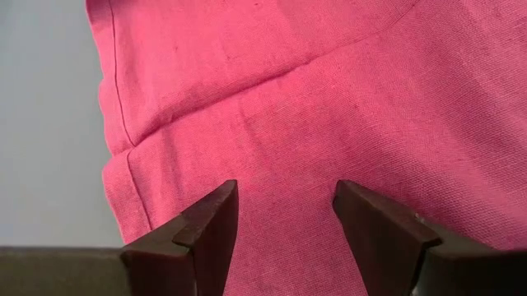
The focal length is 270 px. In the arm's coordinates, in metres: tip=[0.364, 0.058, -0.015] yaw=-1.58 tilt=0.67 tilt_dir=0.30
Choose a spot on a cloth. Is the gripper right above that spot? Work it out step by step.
Cloth: pixel (283, 164)
Going straight down, the gripper lands at: (292, 198)
Gap right in the image ≈ -0.003 m
Gap up in the image ≈ 0.015 m
Image right, in the arm's axes = (cos(yaw), sin(yaw)) = (cos(-1.58), sin(-1.58)) = (-0.009, -1.000)
Image up, in the arm's axes = (-sin(yaw), cos(yaw)) = (1.000, -0.009)
Move = gap right · image right + gap up · image up = -0.003 · (-0.009, -1.000) + 0.015 · (1.000, -0.009) = (0.015, 0.003) m
New position = tip + move = (0.364, 0.058) + (0.015, 0.003) = (0.379, 0.061) m
Length of the move = √(0.015² + 0.003²) = 0.015 m
Lined up (within 0.02 m)? 0.015 < 0.02, so yes
